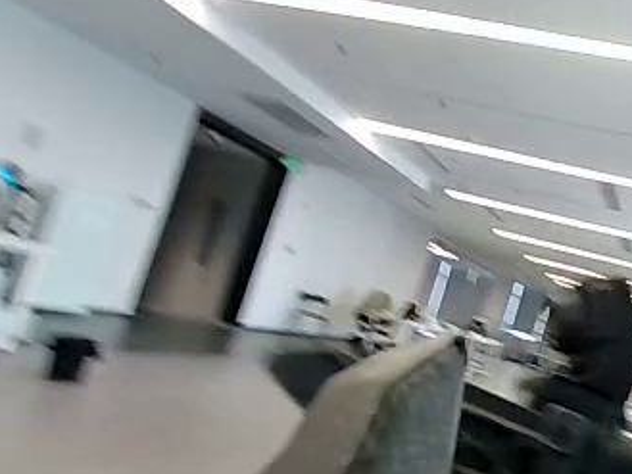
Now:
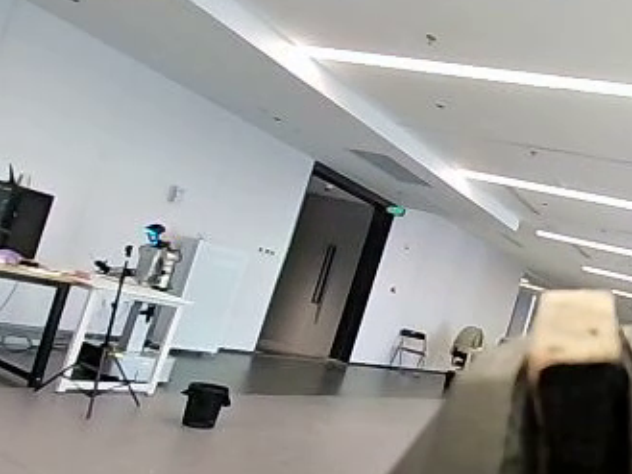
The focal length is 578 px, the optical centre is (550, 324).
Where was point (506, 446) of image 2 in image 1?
on the gripper
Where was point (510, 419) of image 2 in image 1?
on the gripper
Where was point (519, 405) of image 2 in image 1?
on the gripper
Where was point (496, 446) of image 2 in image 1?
on the gripper
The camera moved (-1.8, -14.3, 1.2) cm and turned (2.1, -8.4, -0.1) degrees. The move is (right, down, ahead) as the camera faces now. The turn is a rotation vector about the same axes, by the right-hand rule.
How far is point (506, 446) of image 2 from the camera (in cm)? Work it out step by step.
In image 1: it moves with the camera, so can't triangulate
Depth: about 6.6 cm
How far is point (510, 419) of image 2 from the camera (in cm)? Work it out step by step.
In image 1: it moves with the camera, so can't triangulate
Depth: about 7.0 cm
